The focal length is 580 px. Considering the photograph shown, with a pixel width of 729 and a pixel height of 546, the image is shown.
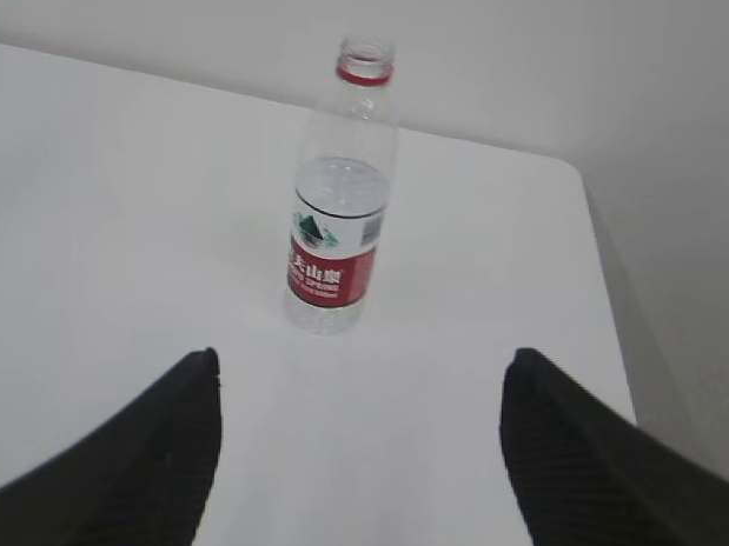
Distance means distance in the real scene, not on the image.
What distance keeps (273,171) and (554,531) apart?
0.53m

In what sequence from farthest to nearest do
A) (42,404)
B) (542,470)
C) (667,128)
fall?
(667,128) → (42,404) → (542,470)

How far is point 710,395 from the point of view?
97.9 cm

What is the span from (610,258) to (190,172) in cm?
56.3

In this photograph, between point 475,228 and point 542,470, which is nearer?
point 542,470

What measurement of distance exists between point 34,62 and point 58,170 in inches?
8.18

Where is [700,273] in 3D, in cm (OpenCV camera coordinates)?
(45.3, 0.0, 78.8)

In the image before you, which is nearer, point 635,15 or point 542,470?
point 542,470

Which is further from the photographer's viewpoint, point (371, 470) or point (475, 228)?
point (475, 228)

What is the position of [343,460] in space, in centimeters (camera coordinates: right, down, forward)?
(-1.4, 12.2, 38.3)

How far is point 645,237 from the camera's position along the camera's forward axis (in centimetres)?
75.8

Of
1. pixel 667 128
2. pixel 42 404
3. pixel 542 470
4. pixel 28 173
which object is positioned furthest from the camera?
pixel 667 128

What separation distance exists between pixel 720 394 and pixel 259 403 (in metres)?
0.88

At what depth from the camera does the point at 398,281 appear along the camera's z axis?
503mm

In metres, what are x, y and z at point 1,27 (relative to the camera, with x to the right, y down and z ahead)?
(-0.439, -0.297, 0.692)

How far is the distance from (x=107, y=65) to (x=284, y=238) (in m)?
0.38

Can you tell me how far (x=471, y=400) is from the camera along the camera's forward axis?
0.43 m

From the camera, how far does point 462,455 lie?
1.306ft

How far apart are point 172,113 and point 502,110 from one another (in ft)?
1.21

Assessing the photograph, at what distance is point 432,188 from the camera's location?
23.79 inches

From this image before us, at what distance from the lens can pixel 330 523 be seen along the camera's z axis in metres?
0.36

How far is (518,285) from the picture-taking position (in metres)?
0.52

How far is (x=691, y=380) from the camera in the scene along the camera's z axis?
958mm
